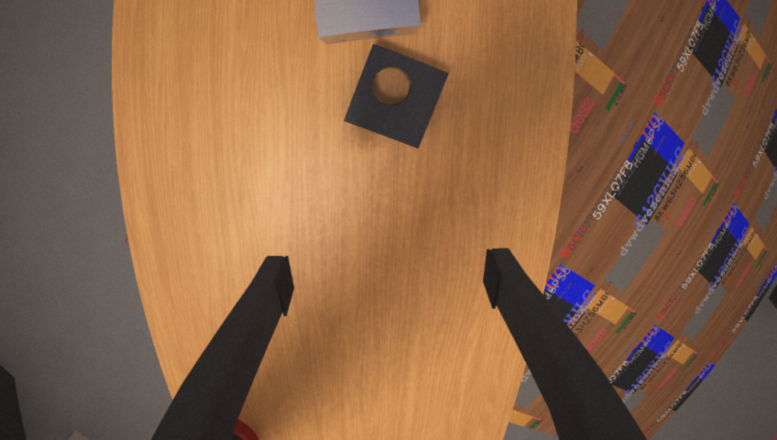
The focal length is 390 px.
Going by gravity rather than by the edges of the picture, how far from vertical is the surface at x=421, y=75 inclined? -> Approximately 90°.
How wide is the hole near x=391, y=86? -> Approximately 28 millimeters.
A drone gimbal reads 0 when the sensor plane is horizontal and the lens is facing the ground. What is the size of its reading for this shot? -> Approximately 19°.
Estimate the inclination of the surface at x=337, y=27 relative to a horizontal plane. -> Approximately 0°.
